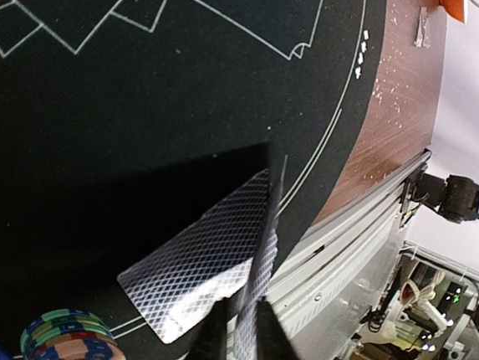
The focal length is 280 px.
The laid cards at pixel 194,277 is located 2.9cm from the end effector's fingertips.
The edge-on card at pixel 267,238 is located 3.3cm from the end effector's fingertips.
